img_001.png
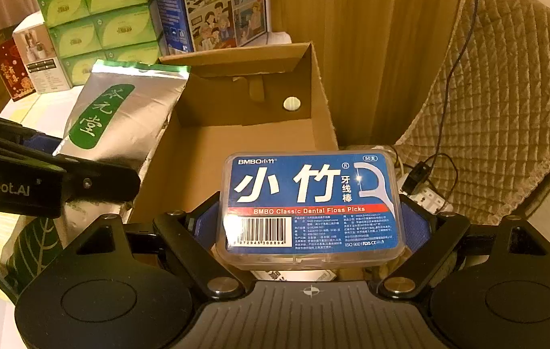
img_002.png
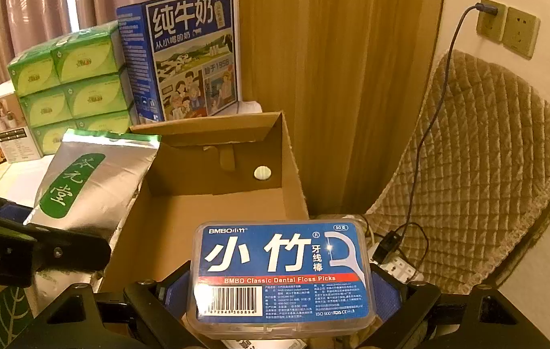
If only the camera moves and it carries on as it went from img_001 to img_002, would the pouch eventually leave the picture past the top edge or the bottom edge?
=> the bottom edge
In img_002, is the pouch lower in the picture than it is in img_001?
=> yes
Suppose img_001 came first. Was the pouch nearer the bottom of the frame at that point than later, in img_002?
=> no
